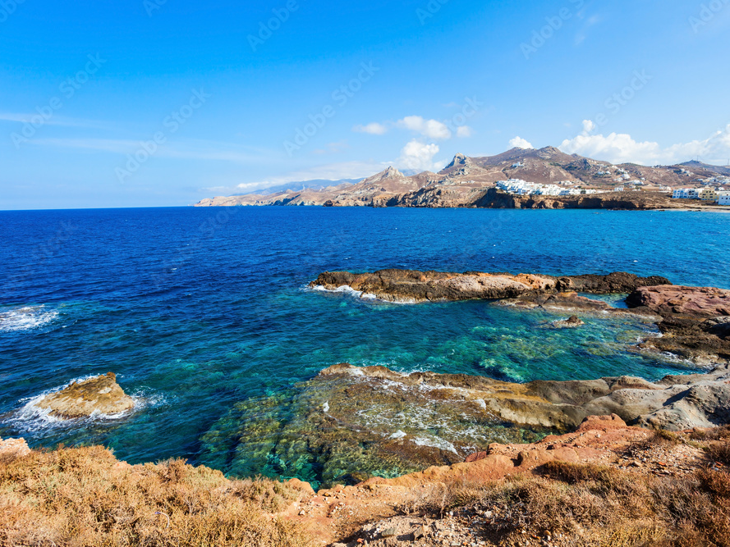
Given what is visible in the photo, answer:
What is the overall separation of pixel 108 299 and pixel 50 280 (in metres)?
14.7

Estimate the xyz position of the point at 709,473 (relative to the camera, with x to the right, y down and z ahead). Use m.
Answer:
(8.59, 5.00, 7.52)

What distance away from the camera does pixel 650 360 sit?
2090 cm

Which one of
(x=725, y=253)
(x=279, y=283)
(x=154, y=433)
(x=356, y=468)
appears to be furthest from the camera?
(x=725, y=253)

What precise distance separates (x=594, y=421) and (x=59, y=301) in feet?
153

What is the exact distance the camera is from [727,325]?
74.1ft

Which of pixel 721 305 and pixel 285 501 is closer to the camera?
pixel 285 501

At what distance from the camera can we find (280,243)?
73.6 m

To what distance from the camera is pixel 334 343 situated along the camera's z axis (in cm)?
2520

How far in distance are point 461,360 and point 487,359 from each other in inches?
72.9

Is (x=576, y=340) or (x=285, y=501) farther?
(x=576, y=340)

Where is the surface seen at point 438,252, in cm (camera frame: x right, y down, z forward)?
(1370, -387, 5825)

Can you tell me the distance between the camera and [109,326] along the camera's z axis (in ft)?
91.6

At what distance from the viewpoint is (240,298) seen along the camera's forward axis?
3569 cm

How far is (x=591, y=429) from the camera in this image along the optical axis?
13780mm

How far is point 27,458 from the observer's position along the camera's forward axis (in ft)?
31.6

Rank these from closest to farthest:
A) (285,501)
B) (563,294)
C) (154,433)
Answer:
(285,501)
(154,433)
(563,294)

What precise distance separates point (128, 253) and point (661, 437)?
7388 cm

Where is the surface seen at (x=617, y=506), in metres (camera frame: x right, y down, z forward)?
(5.79, 5.35, 7.00)

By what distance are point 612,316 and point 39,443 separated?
40250mm

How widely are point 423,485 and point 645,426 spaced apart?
10.6 m

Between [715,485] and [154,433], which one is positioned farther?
[154,433]

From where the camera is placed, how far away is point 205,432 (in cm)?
1603
